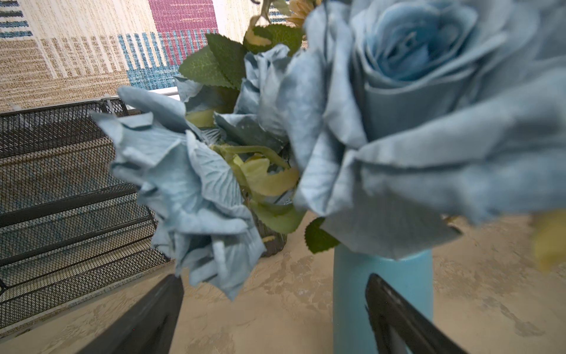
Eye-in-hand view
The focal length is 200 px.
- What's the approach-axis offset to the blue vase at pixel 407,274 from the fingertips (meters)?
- Approximately 0.033 m.
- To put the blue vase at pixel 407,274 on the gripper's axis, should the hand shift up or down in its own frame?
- Down.
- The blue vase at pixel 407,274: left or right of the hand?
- Right.
